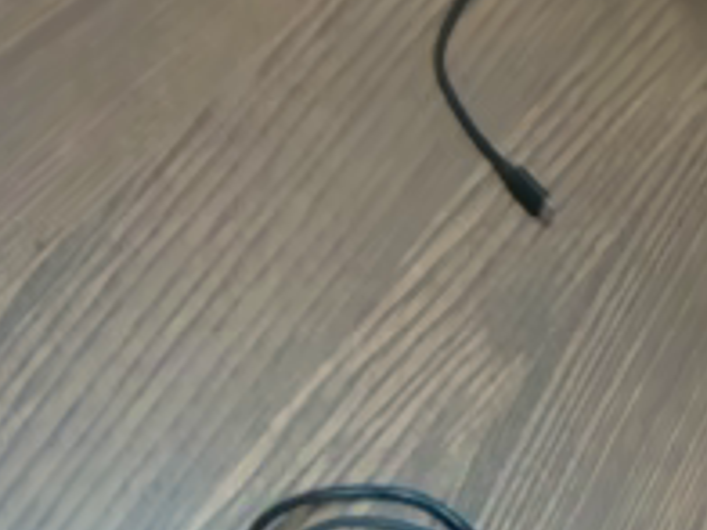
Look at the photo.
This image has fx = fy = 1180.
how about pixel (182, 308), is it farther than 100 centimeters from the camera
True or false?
False
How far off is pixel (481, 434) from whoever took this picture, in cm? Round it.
47 centimeters
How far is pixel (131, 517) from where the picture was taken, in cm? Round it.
44 centimeters
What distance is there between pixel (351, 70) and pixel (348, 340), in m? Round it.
0.16 meters
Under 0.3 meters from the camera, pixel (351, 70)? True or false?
False
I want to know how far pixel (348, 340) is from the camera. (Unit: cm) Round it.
49 centimeters
